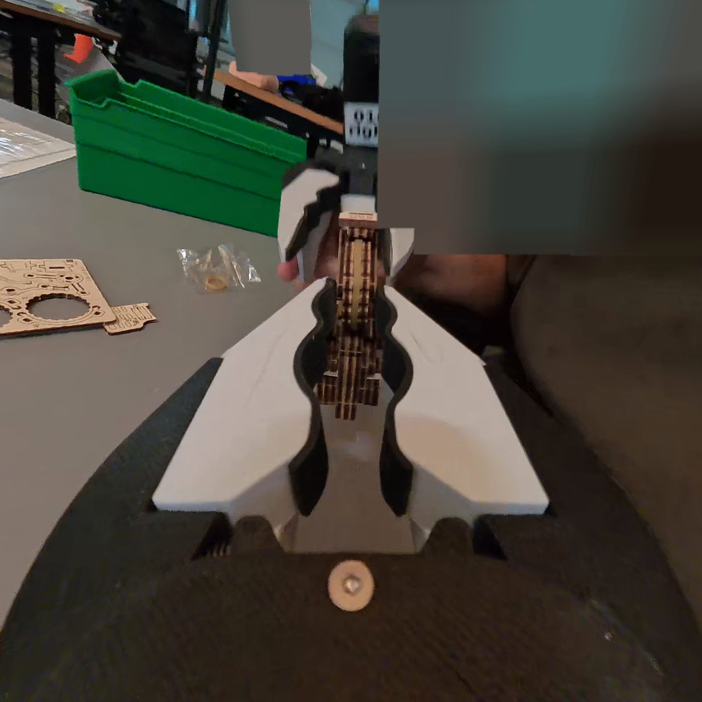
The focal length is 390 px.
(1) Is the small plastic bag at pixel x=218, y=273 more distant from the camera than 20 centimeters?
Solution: yep
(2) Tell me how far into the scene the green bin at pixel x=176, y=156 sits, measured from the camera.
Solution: The depth is 40.7 centimeters.
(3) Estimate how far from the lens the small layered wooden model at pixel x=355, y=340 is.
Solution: It's 14.4 centimeters away.
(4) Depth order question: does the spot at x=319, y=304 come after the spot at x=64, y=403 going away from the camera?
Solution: nope
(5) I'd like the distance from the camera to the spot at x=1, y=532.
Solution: 16.1 centimeters or so.
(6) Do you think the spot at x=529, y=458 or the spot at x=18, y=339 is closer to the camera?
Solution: The spot at x=529, y=458 is in front.
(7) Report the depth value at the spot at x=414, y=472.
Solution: The depth is 7.1 centimeters.
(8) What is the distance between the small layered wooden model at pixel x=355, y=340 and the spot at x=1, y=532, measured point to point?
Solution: Around 15.8 centimeters, point to point.
